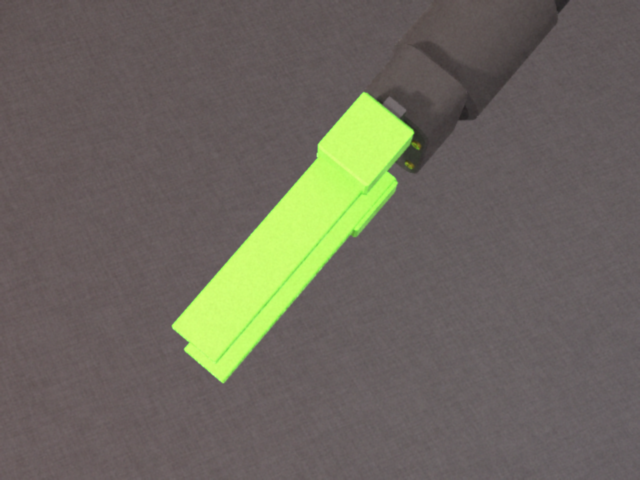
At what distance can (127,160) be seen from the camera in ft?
3.503

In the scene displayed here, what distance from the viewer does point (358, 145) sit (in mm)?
578

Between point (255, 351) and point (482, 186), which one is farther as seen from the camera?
point (482, 186)

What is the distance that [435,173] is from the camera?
1.074 meters

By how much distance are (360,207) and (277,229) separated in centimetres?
8.6

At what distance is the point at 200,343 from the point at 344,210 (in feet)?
0.264

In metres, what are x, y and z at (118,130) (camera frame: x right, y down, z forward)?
(-0.155, -0.084, 1.087)

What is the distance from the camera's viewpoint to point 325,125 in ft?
3.612

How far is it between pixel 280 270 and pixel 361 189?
0.157ft

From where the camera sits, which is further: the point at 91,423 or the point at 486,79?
the point at 91,423

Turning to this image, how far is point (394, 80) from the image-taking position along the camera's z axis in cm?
60.2

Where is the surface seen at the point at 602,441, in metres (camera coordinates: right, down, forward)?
(0.186, 0.132, 0.929)

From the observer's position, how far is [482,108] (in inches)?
24.87

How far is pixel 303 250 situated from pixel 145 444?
0.371m

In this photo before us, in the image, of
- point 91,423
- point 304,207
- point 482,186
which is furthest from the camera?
point 482,186

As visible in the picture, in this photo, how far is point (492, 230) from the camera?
1041mm

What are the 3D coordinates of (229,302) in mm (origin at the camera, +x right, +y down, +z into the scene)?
(-37, 25, 575)

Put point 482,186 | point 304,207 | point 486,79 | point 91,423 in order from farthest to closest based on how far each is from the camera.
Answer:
point 482,186, point 91,423, point 486,79, point 304,207

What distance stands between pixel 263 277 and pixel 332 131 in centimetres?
6.6

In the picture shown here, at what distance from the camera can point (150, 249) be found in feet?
3.327

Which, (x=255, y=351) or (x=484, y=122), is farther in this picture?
(x=484, y=122)

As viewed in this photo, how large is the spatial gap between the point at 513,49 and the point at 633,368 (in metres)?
0.404

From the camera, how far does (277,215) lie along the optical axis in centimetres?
58.3
